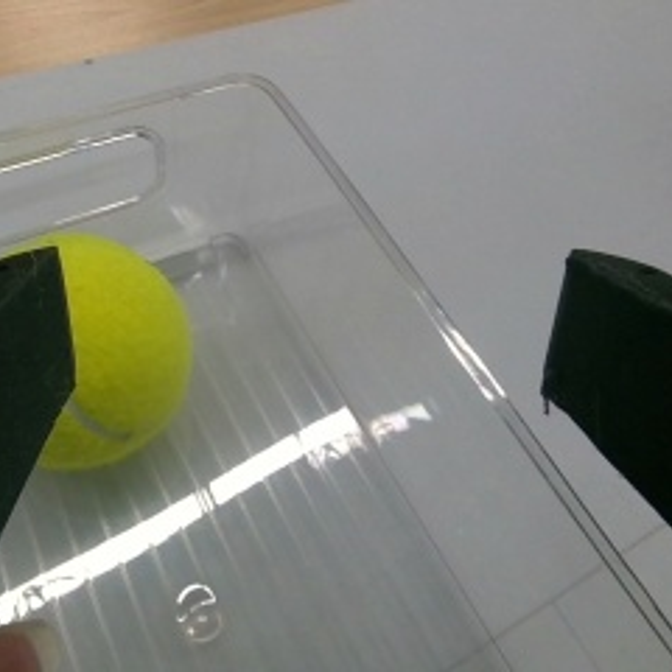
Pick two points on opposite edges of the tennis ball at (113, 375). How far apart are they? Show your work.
Physical size: about 6.2 cm
Opposite edges: (105, 238), (119, 456)
Size in the image = sqrt((119 - 105)^2 + (456 - 238)^2) = 218 px
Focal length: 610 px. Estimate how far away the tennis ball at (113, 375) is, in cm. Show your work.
Distance = focal length * physical size / size in the image = 610 * 6.2 / 218 = 17.3 cm
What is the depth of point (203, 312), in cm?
22.8
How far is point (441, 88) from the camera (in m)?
0.315
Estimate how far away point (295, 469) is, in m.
0.202
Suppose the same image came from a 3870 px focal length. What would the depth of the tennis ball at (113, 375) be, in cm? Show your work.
Distance = focal length * physical size / size in the image = 3870 * 6.2 / 218 = 110.1 cm
